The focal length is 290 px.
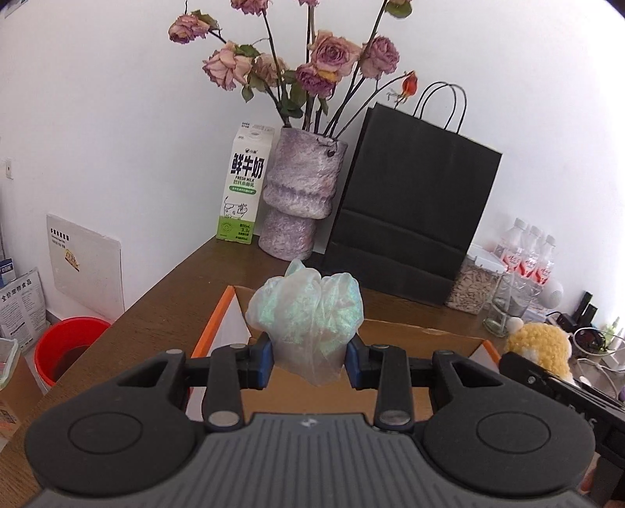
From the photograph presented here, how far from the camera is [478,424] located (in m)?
0.05

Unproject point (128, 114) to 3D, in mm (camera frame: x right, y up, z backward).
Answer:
(-471, 380, -578)

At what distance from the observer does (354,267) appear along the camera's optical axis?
53.6cm

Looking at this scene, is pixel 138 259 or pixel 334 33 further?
pixel 138 259

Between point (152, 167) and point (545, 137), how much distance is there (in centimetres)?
96.1

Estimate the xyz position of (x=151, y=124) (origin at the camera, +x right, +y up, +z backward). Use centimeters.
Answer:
(-39.1, 33.9, -58.5)

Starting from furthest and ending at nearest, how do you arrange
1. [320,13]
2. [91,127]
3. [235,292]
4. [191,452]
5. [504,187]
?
1. [91,127]
2. [504,187]
3. [320,13]
4. [235,292]
5. [191,452]

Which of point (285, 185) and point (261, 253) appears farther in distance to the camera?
point (261, 253)

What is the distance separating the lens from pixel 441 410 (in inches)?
2.31

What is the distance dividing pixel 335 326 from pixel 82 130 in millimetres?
938

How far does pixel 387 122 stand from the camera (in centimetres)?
44.7

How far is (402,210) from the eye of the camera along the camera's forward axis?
1.613 ft

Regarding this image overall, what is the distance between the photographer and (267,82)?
0.44 meters

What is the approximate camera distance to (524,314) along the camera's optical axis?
50.4 centimetres

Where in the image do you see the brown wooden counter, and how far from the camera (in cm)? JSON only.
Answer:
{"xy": [168, 309], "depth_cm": 34.0}

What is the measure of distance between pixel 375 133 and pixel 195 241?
19.39 inches

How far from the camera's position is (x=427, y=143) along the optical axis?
0.45 metres

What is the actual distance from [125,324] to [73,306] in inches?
37.23
